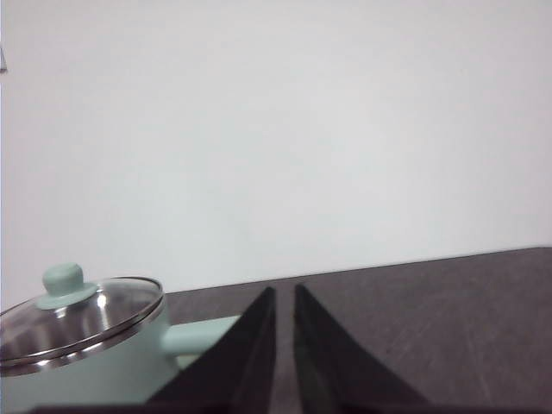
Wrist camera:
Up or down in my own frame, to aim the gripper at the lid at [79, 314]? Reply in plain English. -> To aim directly at the lid at [79, 314], the end effector must shift, in its own frame, down.
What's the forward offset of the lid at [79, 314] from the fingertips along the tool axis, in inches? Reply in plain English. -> Along where the gripper points, the separation between its tips and the lid at [79, 314] is 6.3 in.
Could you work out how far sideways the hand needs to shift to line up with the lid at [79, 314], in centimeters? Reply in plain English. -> Relative to the jaws, the side-to-side position of the lid at [79, 314] is 16.6 cm left.
